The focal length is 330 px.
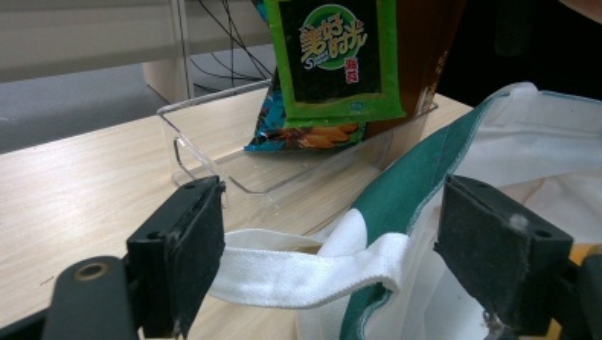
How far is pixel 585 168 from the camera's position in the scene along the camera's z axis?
0.834ft

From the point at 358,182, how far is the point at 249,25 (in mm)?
1534

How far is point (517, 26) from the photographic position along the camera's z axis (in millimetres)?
239

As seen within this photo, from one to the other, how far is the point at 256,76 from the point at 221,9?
22.59 inches

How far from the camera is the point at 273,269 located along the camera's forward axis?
0.404 feet

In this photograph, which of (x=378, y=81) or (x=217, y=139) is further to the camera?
(x=217, y=139)

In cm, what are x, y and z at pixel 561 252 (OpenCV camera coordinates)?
(5.3, 1.7, 6.5)

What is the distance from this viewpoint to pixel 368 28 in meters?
0.264

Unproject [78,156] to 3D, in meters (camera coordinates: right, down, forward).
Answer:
(-0.244, -0.015, 0.365)

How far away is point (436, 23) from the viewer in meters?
0.289

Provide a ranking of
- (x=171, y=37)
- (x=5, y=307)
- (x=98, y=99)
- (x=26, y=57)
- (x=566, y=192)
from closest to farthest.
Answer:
(x=5, y=307), (x=566, y=192), (x=26, y=57), (x=171, y=37), (x=98, y=99)

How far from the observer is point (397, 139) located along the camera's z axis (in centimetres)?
34.5

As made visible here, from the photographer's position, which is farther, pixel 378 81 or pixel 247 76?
pixel 247 76

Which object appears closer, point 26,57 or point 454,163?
point 454,163

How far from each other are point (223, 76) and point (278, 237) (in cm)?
200.6

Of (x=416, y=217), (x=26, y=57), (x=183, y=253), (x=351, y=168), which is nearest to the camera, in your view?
(x=183, y=253)

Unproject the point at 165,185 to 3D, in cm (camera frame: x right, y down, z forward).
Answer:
(-13.8, 1.6, 33.8)

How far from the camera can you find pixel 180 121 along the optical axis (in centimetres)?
34.4

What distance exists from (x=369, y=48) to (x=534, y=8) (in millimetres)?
118

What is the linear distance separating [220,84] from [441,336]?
2060 millimetres

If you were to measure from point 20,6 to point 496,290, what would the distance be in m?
1.539

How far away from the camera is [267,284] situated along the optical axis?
12.1 cm

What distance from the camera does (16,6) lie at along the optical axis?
1110 millimetres
